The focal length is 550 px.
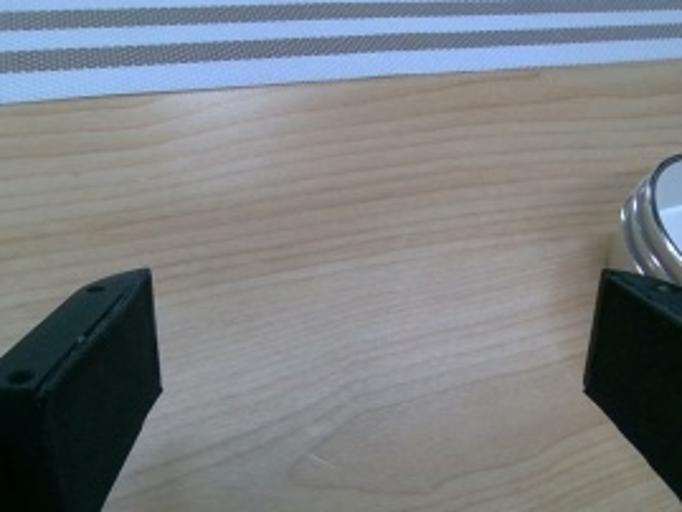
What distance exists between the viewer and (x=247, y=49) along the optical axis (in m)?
0.21

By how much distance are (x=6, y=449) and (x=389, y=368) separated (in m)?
0.10

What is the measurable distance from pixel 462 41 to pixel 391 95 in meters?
0.05

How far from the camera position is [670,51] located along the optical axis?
27.5 centimetres

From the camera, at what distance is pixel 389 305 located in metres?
0.16

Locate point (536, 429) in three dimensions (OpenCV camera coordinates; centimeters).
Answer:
(5.1, 4.6, 14.5)

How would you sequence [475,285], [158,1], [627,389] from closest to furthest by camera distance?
1. [627,389]
2. [475,285]
3. [158,1]

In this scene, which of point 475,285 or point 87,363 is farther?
point 475,285

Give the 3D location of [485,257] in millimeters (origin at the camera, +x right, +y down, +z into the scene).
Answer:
(45, 0, 175)

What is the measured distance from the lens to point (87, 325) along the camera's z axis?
0.07 meters

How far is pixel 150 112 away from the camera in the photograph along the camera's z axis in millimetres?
180

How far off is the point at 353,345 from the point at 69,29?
153mm

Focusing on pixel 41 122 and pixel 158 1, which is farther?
pixel 158 1

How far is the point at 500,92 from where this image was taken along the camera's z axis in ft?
0.74

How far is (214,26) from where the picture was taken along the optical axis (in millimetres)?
211

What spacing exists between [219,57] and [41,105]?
0.210ft

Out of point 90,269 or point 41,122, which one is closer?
point 90,269

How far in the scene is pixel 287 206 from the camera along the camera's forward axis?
170 mm

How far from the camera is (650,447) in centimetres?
8.2

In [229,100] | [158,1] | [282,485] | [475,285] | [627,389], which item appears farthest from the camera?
[158,1]

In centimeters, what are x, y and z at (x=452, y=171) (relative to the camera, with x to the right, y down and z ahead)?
(3.9, -3.0, 19.3)

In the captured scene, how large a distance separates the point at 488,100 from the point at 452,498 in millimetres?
153

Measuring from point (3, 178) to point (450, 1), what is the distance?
204 millimetres
